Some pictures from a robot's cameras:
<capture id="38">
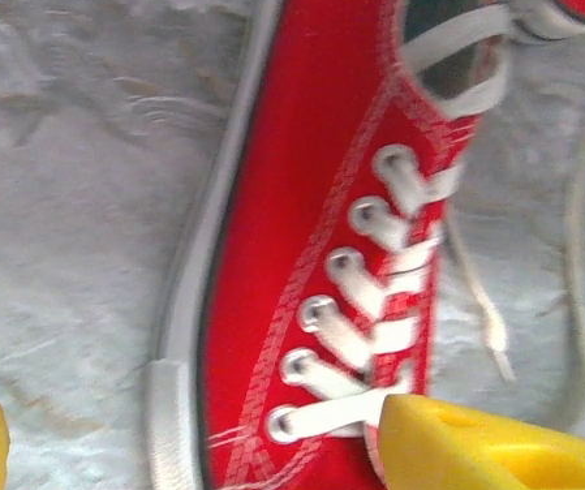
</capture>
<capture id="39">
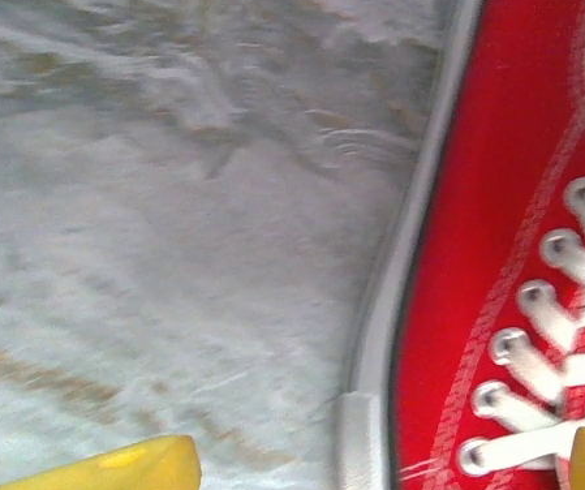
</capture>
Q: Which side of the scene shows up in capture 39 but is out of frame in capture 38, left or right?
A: left
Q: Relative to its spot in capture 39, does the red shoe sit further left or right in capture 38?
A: left
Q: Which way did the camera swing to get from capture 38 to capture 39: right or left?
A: left
